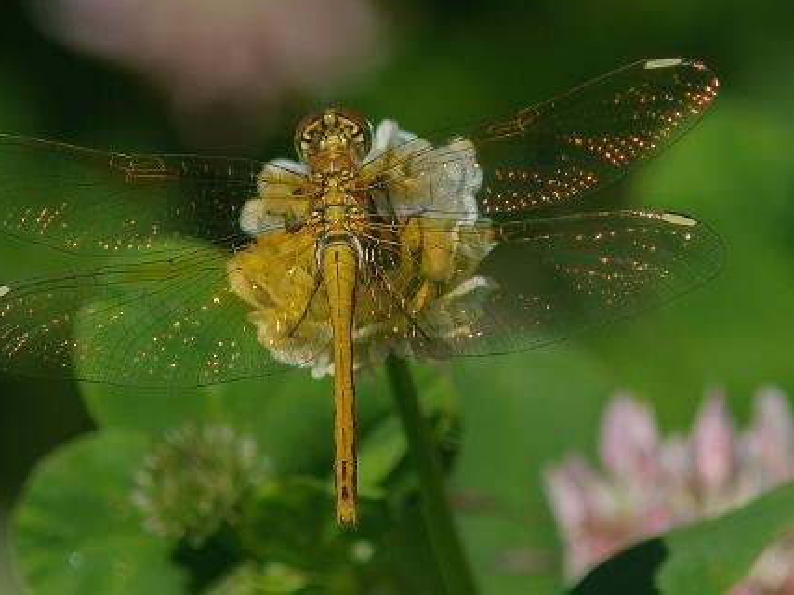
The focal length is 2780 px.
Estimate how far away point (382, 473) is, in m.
0.219
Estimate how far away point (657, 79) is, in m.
0.223
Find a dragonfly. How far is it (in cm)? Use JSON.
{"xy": [335, 244], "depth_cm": 21.9}
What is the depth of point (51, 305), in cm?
22.7
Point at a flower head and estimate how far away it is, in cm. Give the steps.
Pixel: (404, 253)
Edge pixels: (246, 302), (484, 220)
Size in pixels = √((484 - 246)² + (302 - 220)²) = 252 px
Physical size ≈ 1.9 cm
Depth = focal length × physical size / size in pixels = 2780 × 1.9 / 252 = 21.0 cm
